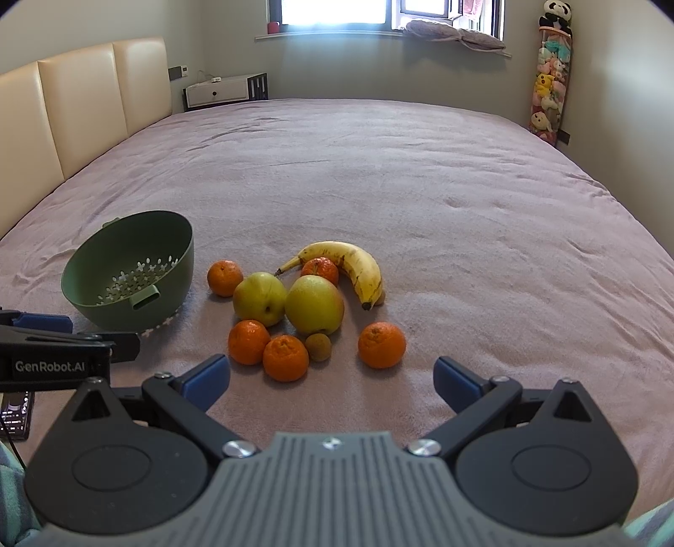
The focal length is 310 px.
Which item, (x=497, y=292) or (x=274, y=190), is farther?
(x=274, y=190)

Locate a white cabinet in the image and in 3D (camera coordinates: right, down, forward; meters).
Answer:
(223, 91), at (-0.702, -1.235, 1.663)

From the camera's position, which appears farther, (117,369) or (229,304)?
(229,304)

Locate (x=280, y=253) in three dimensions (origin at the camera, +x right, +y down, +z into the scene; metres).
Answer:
(-0.076, -0.043, 0.453)

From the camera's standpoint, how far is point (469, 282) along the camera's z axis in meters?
0.391

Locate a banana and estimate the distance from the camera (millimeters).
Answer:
(358,265), 363 millimeters

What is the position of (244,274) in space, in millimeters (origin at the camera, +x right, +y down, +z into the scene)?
(-120, -12, 417)

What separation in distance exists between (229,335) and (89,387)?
250 millimetres

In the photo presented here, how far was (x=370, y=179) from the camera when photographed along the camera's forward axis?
0.633 m

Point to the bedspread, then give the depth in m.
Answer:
(464, 202), 0.559 m

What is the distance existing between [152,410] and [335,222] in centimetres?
45.8

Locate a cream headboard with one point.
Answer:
(63, 110)

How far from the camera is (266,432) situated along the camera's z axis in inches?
10.05

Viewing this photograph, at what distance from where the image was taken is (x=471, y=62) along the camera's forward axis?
1715 millimetres

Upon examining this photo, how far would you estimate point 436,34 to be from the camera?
1537 mm

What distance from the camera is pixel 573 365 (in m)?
0.284

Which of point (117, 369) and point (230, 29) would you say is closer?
point (117, 369)

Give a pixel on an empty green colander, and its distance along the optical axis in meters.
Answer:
(127, 269), 0.412 meters

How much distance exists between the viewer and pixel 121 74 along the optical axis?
976 mm

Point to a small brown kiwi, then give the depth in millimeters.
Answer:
(318, 346), 306 millimeters

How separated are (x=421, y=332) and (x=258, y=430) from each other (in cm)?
19.8

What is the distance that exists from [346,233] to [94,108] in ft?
4.209

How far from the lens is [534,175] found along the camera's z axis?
2.352 feet
